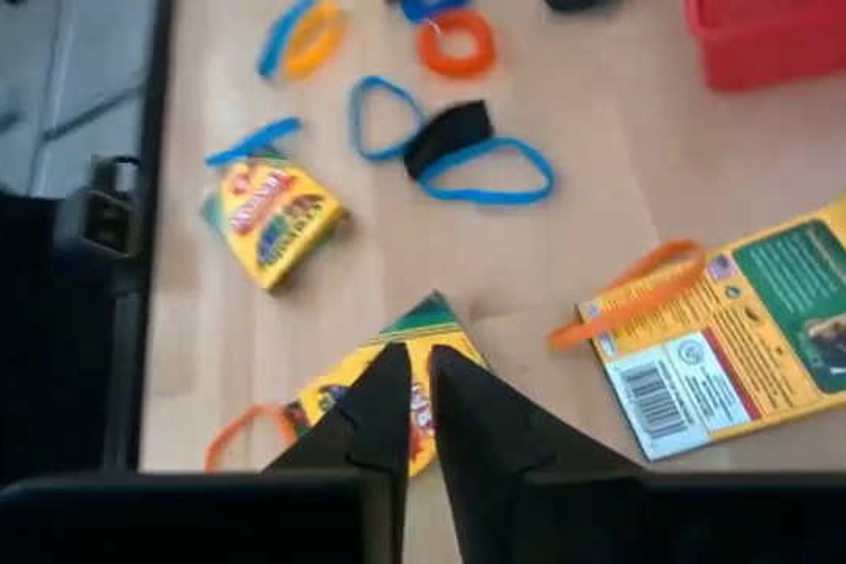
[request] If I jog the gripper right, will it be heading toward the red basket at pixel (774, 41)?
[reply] yes
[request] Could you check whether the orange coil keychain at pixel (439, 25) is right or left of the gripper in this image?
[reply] right
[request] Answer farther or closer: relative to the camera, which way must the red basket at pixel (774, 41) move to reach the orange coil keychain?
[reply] farther
